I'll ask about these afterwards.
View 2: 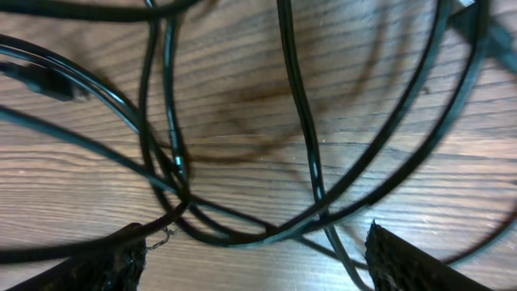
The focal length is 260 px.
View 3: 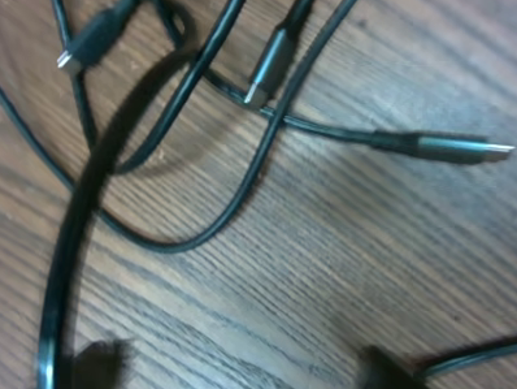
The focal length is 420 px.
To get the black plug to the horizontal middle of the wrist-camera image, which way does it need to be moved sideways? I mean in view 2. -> Right
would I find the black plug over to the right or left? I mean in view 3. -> Left
